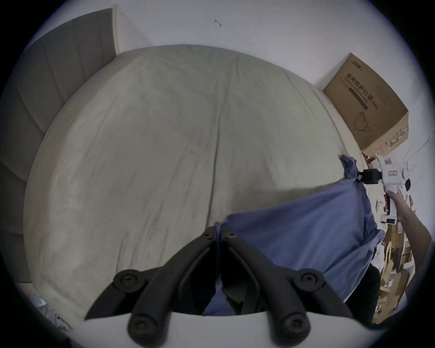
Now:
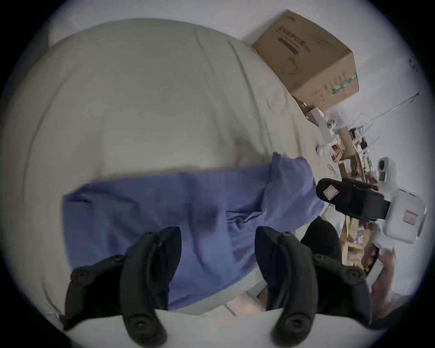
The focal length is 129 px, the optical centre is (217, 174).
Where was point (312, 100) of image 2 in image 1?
[375, 153]
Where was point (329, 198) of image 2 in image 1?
moved
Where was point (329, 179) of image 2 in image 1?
moved
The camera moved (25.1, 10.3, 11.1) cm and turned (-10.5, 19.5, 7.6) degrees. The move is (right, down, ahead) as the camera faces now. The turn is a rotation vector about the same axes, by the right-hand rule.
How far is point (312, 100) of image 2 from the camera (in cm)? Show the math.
Same point in image 1: (375, 153)
Lens distortion: too large to triangulate
Depth by eye ≈ 60.2 cm
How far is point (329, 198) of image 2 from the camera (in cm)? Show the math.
Same point in image 1: it moved, so can't triangulate
Depth by eye ≈ 14.5 cm
